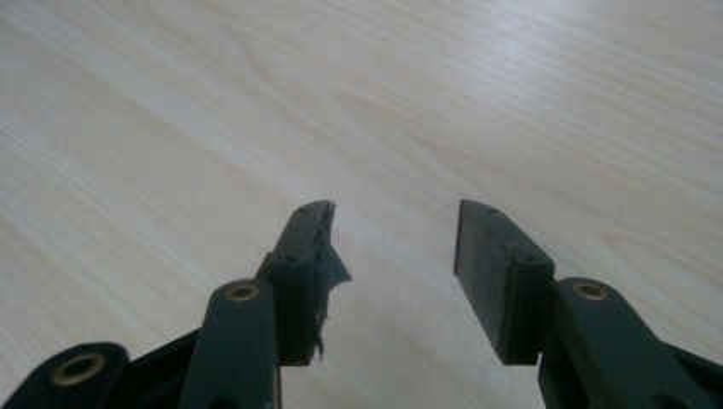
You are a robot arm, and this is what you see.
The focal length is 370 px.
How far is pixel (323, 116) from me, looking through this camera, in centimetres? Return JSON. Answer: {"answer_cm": 19.7}
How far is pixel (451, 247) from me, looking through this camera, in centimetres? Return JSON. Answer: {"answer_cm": 16.8}
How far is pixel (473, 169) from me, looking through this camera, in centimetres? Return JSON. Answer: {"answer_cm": 18.5}
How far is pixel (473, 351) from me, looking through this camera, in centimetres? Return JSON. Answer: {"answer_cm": 15.0}
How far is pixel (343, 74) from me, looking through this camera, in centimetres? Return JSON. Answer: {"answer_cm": 20.9}
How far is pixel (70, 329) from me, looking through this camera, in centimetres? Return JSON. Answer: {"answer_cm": 15.3}
